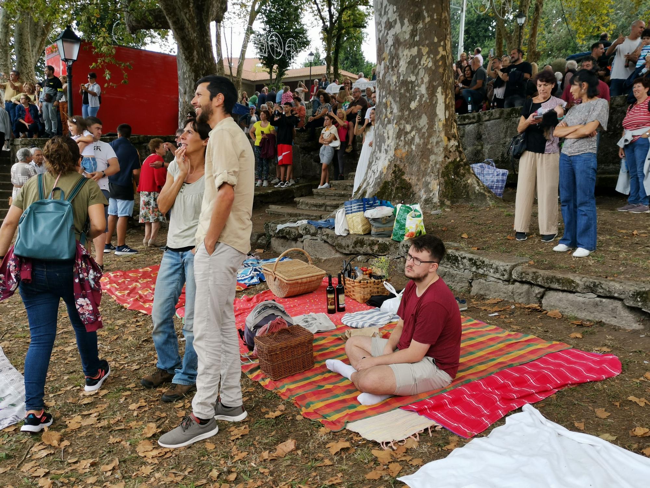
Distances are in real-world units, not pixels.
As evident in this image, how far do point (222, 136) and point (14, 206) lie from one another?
1664 mm

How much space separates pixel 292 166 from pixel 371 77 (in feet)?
22.6

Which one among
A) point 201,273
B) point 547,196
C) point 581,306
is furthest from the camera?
point 547,196

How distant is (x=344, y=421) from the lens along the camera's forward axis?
3270mm

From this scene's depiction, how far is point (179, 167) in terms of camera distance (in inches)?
136

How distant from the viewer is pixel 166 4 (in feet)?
37.7

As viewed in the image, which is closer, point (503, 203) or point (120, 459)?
point (120, 459)

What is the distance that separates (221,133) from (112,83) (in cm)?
1471

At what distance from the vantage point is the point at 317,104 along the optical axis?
15.6 meters

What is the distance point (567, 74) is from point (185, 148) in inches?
376

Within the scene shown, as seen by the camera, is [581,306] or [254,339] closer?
[254,339]

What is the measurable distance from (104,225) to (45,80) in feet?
41.7

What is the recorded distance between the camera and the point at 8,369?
422 cm

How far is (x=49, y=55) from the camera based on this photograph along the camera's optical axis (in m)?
16.1

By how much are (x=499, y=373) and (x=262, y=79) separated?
3575 cm

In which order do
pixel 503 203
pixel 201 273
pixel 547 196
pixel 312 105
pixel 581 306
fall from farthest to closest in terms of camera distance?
pixel 312 105, pixel 503 203, pixel 547 196, pixel 581 306, pixel 201 273

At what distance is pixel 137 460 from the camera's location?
118 inches

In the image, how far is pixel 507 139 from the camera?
10.2 metres

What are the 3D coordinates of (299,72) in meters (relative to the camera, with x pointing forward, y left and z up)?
(39.22, 2.09, 13.86)

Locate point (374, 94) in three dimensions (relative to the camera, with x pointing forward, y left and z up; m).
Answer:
(12.91, -1.31, 3.98)

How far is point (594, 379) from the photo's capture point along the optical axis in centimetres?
365

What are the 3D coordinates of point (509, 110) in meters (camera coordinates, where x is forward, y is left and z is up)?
(10.05, -3.83, 2.76)

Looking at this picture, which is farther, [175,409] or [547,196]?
[547,196]
